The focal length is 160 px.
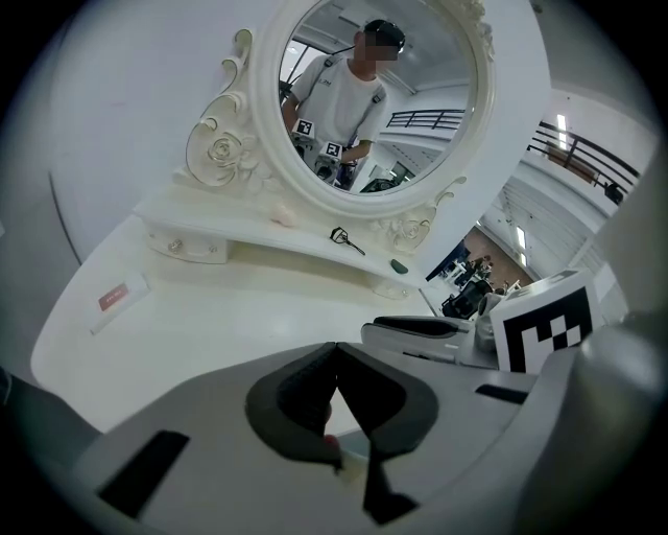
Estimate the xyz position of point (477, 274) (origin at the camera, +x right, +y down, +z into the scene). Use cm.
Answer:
(401.3, 20.7, 352.8)

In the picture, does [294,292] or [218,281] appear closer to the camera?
[218,281]

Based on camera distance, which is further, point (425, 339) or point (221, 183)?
point (221, 183)

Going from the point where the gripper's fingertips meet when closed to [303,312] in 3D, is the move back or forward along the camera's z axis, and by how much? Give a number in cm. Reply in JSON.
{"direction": "forward", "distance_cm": 18.6}

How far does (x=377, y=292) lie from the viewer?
45.2 cm

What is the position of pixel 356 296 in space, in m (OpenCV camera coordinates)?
(0.058, 0.077, 0.407)

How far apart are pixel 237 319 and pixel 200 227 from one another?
0.518ft

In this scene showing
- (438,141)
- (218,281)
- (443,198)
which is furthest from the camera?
(438,141)

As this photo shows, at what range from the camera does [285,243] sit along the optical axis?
275 millimetres

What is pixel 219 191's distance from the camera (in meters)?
0.271

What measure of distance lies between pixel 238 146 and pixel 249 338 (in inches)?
13.15

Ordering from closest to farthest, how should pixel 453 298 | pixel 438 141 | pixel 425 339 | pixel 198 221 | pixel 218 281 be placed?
pixel 425 339
pixel 198 221
pixel 218 281
pixel 453 298
pixel 438 141

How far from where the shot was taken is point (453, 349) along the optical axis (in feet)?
0.288

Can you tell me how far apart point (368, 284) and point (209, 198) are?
462 mm

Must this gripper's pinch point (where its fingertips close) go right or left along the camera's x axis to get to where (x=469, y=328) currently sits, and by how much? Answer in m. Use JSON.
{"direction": "right", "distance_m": 0.111}

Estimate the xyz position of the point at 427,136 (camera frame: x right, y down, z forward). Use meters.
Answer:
(2.648, -3.715, 3.333)

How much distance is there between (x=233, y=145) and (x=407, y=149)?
588.4 centimetres

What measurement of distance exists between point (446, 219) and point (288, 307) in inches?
23.94

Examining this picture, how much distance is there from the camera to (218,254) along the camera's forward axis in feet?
0.840

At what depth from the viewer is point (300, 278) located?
358 mm

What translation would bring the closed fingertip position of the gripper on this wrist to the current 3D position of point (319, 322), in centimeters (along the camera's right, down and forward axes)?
(-3.6, 5.5, 18.8)

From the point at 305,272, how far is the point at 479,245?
18.284 feet

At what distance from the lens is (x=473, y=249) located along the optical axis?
12.651ft

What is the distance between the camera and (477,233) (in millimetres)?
3825

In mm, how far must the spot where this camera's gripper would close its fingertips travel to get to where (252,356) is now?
172

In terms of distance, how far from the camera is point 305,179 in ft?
0.961

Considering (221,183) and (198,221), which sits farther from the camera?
(221,183)
